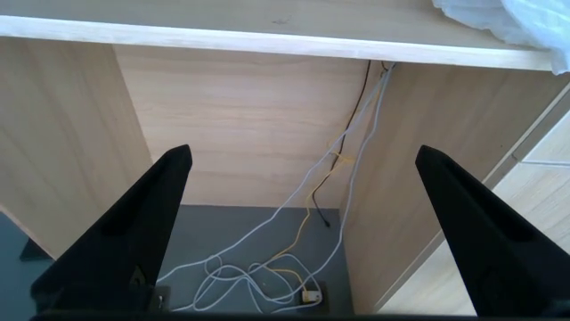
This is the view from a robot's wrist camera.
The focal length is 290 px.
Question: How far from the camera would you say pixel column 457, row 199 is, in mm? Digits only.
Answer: 102

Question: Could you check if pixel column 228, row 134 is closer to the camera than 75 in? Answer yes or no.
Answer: yes

